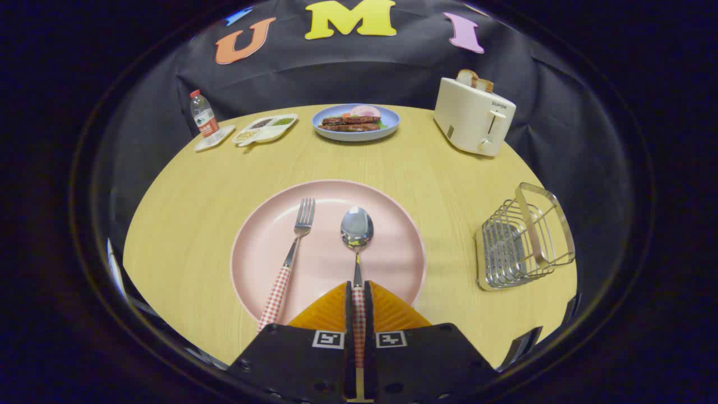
(1) Camera distance of the white divided tray located at (265, 129)?
Solution: 36.0 centimeters
(2) How far apart are the cream toaster located at (474, 116) and the white divided tray located at (265, 129) in real space, point to point?
Solution: 46.7 centimeters
(3) Tell me the distance between the spoon located at (357, 227) and the blue plate located at (355, 133).
Solution: 21.0 centimeters
(4) distance from the surface at (325, 104) to the surface at (281, 137)?
Solution: 34.9 centimeters
(5) Seen from the camera, which is farther off, the surface at (509, 187) or the spoon located at (357, 227)?
Solution: The surface at (509, 187)
(6) What is the distance between the camera and the cream toaster located at (474, 116)?
Solution: 25.4 centimeters
(7) What's nearer the camera in this picture, the surface at (281, 137) or the blue plate located at (355, 133)?
Solution: The blue plate located at (355, 133)
(8) Quick one: how much further out is the surface at (410, 134) than the surface at (441, 319)?
Solution: 23.7 centimeters
